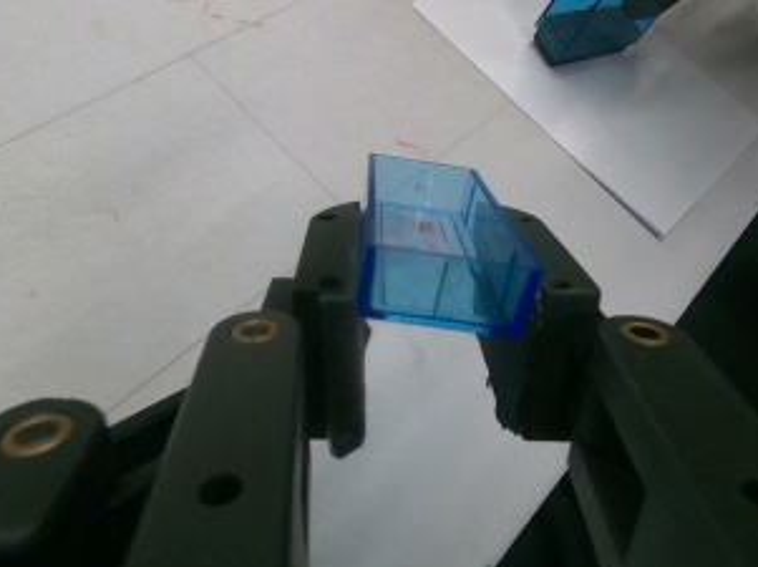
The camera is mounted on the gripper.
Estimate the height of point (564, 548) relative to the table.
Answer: Approx. 0.0 cm.
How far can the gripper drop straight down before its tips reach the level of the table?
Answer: Approx. 7.1 cm.
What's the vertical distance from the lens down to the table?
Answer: Approx. 16.4 cm.
